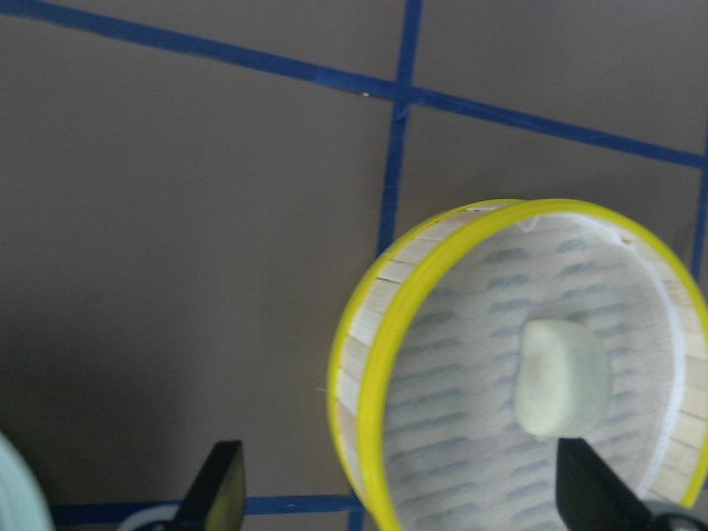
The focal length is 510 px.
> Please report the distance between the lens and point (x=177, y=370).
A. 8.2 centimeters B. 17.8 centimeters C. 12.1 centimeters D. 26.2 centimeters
D
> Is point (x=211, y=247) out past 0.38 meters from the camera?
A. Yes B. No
B
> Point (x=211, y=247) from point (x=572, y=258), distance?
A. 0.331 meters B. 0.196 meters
B
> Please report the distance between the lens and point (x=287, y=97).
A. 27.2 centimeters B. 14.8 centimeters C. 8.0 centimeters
A
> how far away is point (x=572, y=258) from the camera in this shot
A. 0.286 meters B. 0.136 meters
A
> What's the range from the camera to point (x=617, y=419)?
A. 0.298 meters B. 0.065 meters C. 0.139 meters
A
